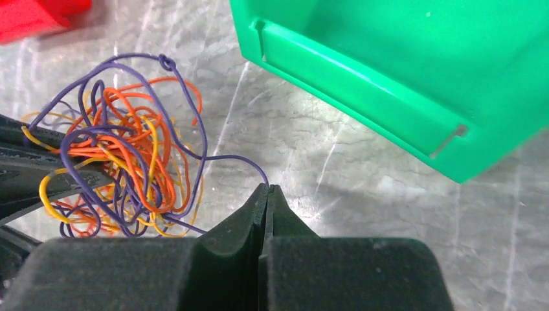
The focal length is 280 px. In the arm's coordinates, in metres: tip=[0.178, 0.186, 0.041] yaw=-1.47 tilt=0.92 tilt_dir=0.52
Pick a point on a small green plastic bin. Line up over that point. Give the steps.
Small green plastic bin: at (429, 67)
Where the gripper would land: (293, 181)
Error right in the image ≈ 0.075 m
Error up in the image ≈ 0.062 m
Image right, in the arm's axes = (cos(yaw), sin(yaw)) = (cos(-1.47), sin(-1.47)) = (0.101, -0.995)
Image up, in the arm's axes = (-sin(yaw), cos(yaw)) = (0.995, 0.101)
Move = error right × image right + error up × image up = 0.075 × (0.101, -0.995) + 0.062 × (0.995, 0.101) = (0.069, -0.068) m
Target = tip + move = (0.178, 0.186) + (0.069, -0.068) = (0.247, 0.118) m
Distance to move = √(0.069² + (-0.068)²) = 0.097 m
Lined up before the move (within 0.02 m)? 0.097 ≥ 0.02, so no
